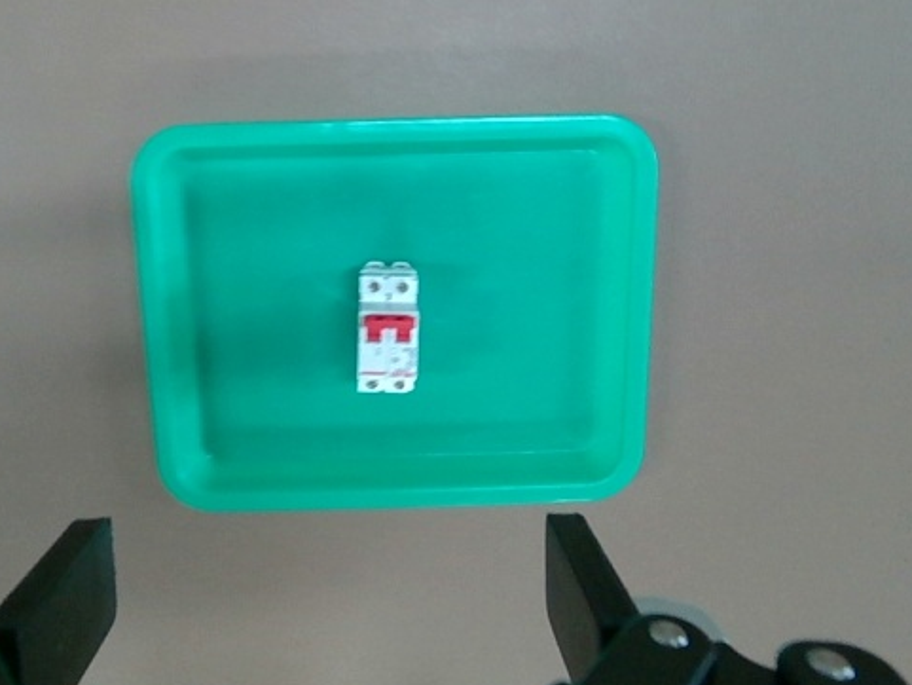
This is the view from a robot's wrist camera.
[request] Not the length, the width: how wide is the green tray? Measure in centimetres.
[reply] 33.3 centimetres.
[request] Which of the two, the breaker or the green tray, is further from the camera?
[reply] The green tray.
